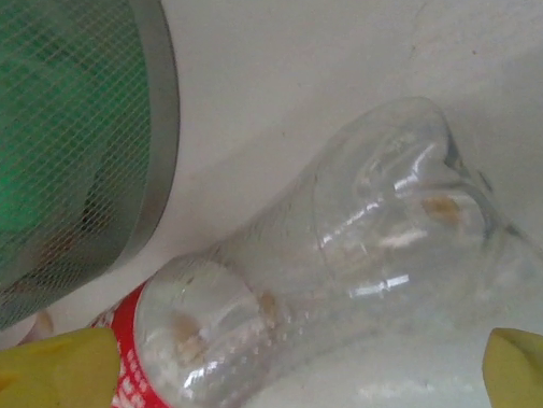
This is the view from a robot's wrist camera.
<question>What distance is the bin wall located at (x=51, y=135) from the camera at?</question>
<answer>about 5.8 inches</answer>
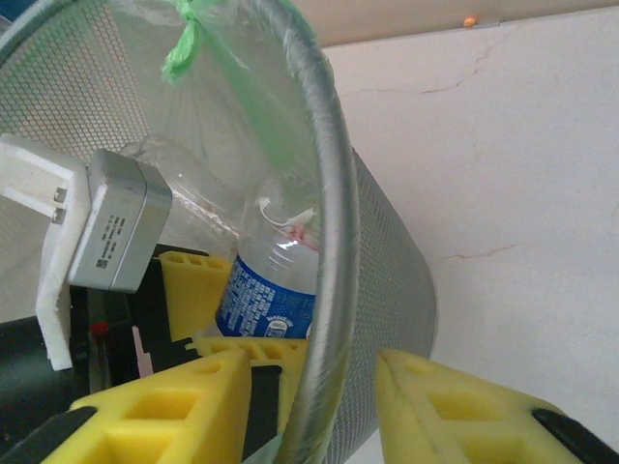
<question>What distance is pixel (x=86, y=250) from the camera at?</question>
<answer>about 5.0 inches</answer>
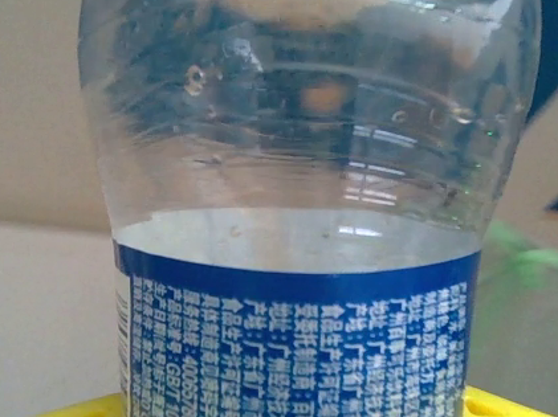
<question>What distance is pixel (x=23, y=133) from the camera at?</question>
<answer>about 18.0 inches</answer>
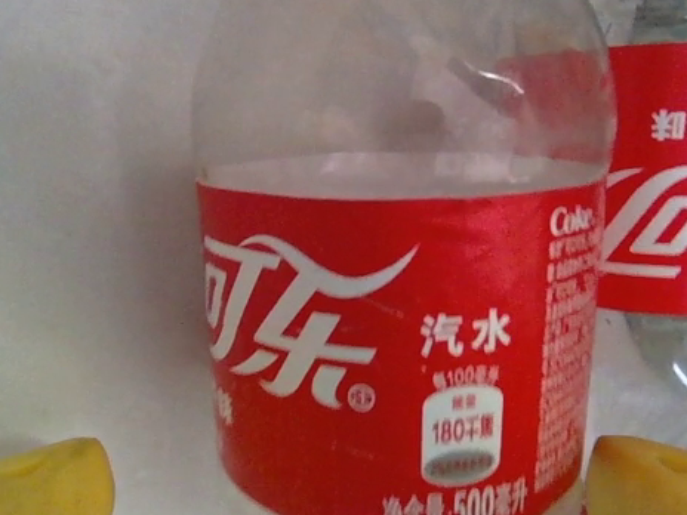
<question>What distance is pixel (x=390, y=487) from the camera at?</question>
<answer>about 2.9 inches</answer>
